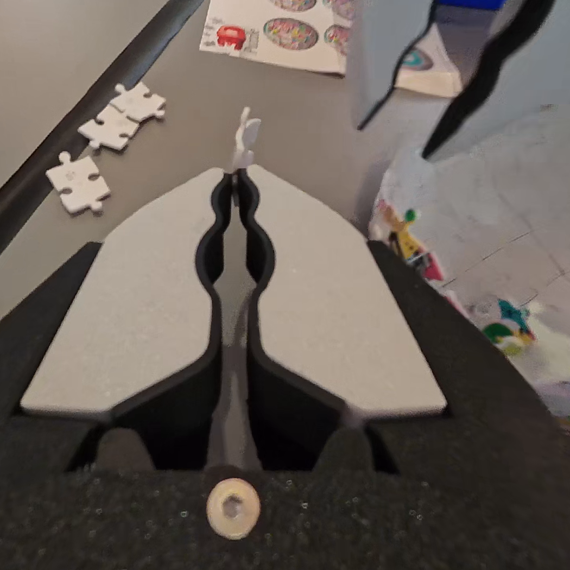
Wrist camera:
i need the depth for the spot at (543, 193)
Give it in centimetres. 21.6
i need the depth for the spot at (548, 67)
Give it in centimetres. 12.5
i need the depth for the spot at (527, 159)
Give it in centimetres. 21.0
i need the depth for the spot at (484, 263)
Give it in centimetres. 24.4
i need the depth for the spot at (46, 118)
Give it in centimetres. 23.1
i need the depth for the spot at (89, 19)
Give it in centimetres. 27.9
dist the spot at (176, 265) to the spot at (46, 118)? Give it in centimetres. 20.8
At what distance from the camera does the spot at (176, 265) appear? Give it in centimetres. 8.8
